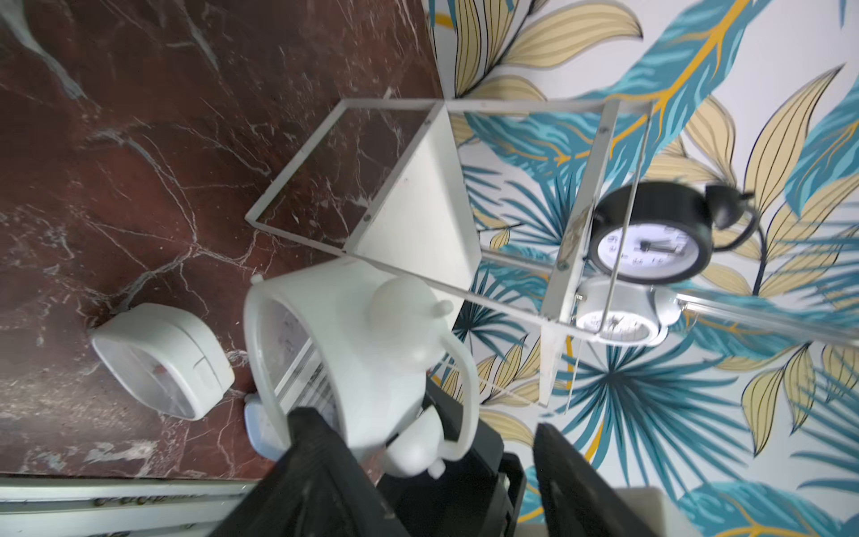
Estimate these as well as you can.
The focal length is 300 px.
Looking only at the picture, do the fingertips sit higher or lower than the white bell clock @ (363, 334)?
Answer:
lower
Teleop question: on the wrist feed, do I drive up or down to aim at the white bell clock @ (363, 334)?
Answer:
up
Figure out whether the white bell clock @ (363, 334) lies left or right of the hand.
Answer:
left
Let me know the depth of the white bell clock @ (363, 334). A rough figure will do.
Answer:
around 11 cm
